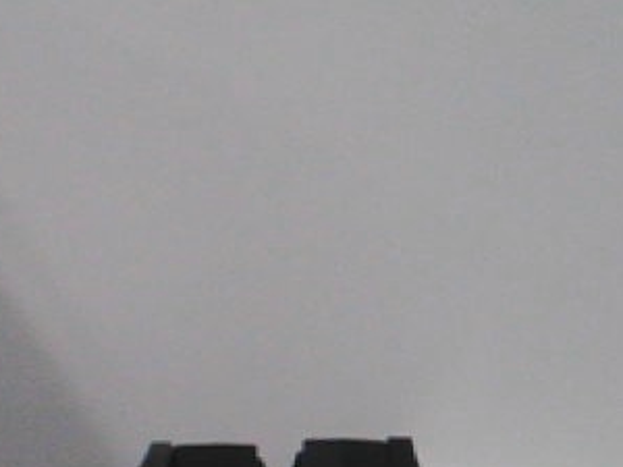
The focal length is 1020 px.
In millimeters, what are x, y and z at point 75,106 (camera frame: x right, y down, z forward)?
(-173, -93, 752)

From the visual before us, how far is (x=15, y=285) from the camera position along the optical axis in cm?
77.4

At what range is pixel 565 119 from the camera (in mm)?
755

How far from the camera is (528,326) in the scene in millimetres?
781

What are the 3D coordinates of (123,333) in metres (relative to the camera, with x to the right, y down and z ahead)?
(-0.144, 0.076, 0.780)

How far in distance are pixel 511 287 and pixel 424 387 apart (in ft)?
0.331

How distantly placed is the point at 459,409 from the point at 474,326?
67 millimetres

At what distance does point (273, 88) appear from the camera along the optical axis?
0.751 metres

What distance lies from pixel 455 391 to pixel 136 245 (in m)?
0.268

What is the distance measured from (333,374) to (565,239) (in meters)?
0.201

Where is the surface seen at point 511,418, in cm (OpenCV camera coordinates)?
(15.3, 14.2, 79.4)

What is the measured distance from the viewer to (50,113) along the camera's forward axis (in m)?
0.753

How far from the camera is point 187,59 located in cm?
74.7

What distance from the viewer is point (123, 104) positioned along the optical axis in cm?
75.2

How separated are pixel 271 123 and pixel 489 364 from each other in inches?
9.69

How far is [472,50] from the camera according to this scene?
2.450ft

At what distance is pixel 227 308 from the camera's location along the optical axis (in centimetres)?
77.7

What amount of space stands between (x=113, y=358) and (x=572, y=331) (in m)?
0.349
